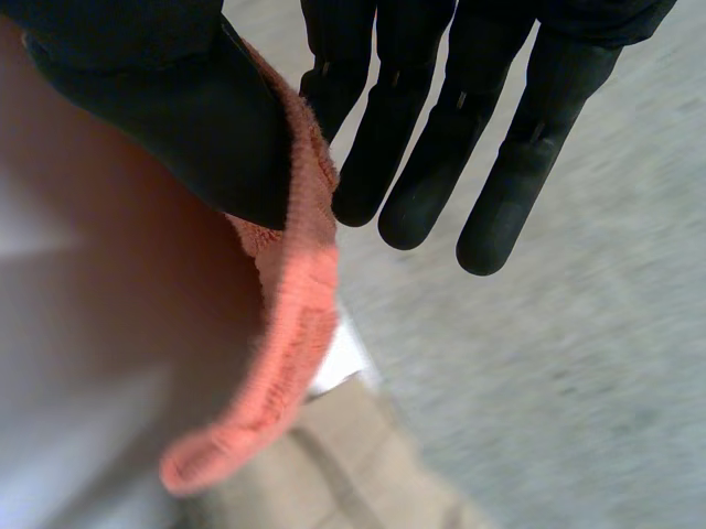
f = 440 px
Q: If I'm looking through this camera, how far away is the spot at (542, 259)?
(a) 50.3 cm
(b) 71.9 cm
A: (a) 50.3 cm
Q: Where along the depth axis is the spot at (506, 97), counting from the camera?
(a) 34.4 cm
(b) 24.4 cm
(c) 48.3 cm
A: (c) 48.3 cm
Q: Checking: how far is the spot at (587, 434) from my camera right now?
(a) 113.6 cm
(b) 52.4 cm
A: (b) 52.4 cm
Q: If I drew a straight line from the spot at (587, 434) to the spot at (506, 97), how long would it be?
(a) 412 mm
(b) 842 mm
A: (a) 412 mm
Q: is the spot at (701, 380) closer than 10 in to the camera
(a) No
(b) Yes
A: (a) No
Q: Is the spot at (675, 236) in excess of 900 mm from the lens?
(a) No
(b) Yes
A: (a) No
